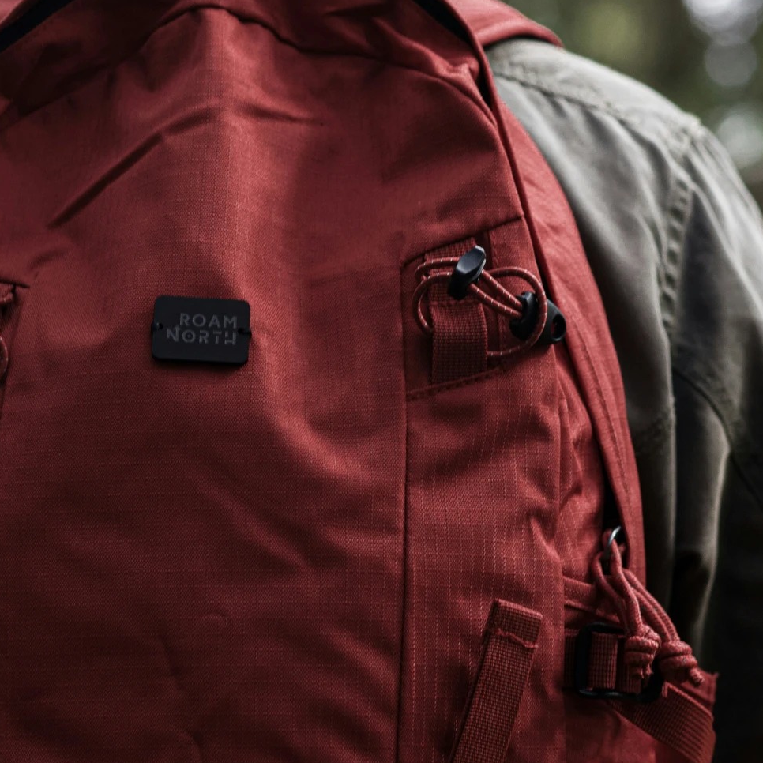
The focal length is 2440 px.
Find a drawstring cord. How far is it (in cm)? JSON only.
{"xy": [642, 622], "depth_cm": 83.5}
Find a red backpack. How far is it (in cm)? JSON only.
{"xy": [213, 625], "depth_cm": 79.1}
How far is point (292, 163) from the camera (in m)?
0.855
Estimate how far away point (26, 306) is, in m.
0.842
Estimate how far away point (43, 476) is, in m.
0.812
